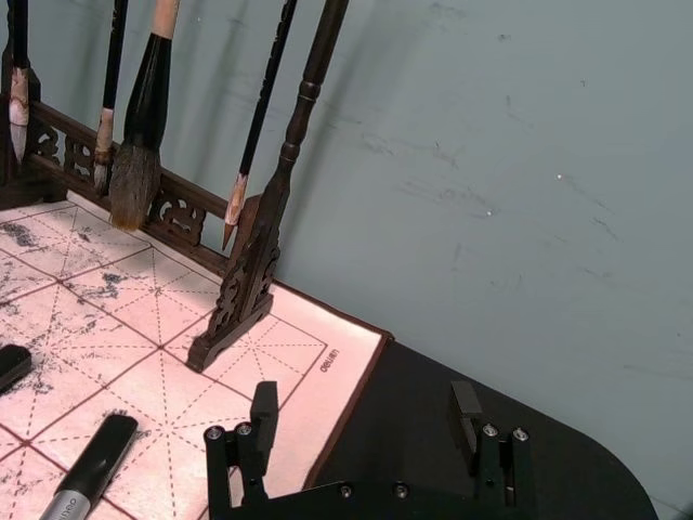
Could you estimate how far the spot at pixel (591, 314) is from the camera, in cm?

37.4

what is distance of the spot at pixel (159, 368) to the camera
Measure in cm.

29.5

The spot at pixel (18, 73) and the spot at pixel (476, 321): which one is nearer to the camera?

spot at pixel (18, 73)

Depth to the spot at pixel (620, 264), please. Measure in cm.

35.5

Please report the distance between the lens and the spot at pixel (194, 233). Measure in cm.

33.0

